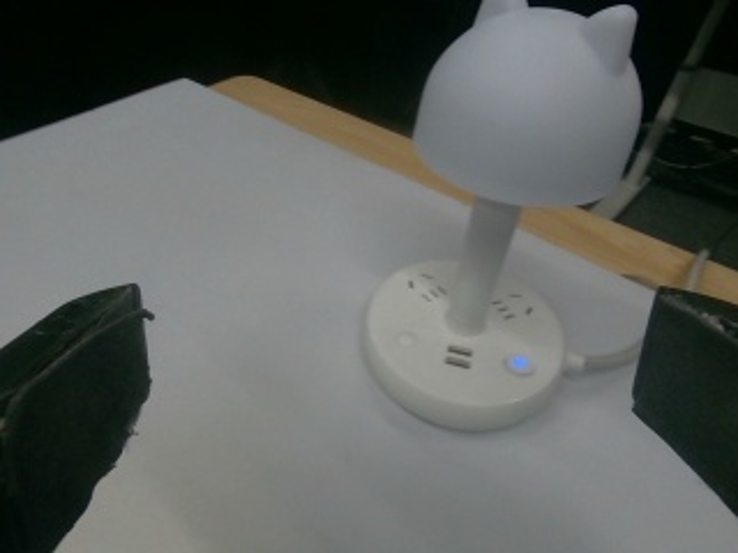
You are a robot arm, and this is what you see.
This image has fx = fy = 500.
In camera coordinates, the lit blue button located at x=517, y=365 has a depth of 27.8 centimetres.
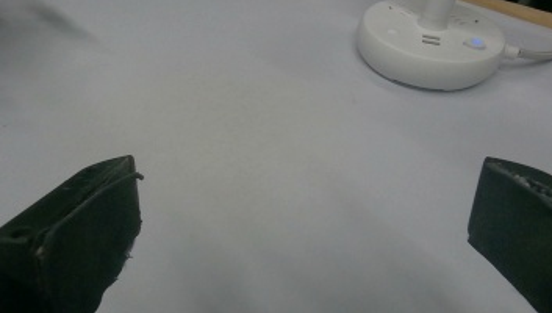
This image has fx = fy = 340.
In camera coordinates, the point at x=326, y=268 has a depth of 17.0 centimetres.
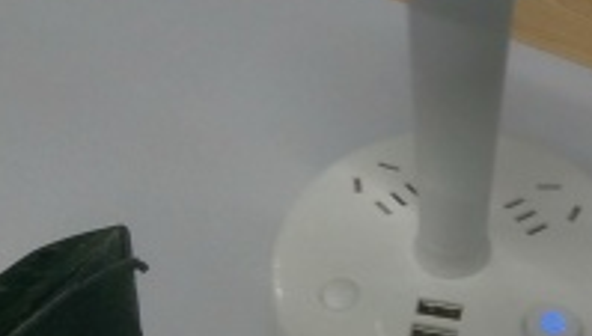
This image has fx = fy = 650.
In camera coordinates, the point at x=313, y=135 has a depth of 29.1 centimetres.
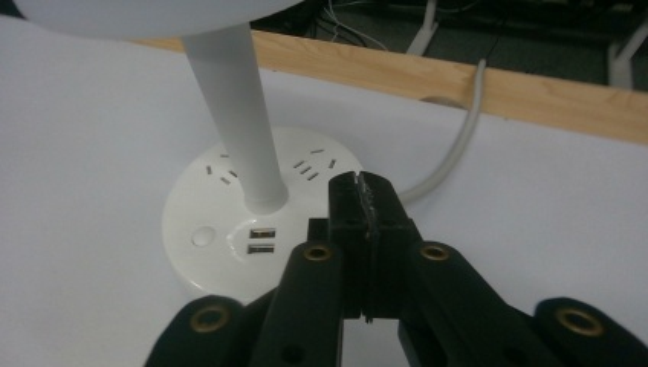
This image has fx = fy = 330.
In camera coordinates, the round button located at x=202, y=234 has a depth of 17.0 centimetres.
